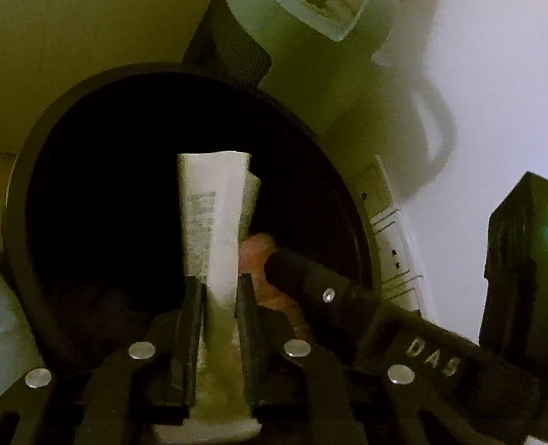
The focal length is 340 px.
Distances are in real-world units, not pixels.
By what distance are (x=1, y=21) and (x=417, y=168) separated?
2.025 feet

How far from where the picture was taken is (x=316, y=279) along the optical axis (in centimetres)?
15.3

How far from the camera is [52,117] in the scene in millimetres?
159

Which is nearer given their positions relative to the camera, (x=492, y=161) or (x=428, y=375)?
(x=428, y=375)

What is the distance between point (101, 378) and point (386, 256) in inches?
15.24

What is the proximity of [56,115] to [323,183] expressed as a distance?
233 millimetres

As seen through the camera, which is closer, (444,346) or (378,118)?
(444,346)

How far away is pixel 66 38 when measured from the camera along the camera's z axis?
0.370 meters

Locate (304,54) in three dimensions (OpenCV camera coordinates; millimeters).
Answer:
(31, -145, 266)

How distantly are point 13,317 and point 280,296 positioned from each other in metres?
0.126

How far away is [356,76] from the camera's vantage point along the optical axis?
0.968 ft

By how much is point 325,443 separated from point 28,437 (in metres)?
0.055

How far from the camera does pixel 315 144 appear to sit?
0.304 metres

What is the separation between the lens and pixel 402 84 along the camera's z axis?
40.5 cm

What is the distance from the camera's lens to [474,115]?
322 mm

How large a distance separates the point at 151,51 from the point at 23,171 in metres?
0.386

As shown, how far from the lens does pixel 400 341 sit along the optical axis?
0.107m

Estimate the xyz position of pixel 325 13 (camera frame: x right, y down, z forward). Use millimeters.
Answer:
(53, -183, 255)

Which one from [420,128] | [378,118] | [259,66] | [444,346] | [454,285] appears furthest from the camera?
[378,118]

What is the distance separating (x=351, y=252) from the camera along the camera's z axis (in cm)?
28.7

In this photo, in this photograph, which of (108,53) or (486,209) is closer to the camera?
(486,209)

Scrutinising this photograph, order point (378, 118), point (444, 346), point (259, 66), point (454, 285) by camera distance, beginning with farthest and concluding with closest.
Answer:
1. point (378, 118)
2. point (454, 285)
3. point (259, 66)
4. point (444, 346)

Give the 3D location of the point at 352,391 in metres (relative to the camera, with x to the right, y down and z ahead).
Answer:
(0.020, 0.041, 0.073)
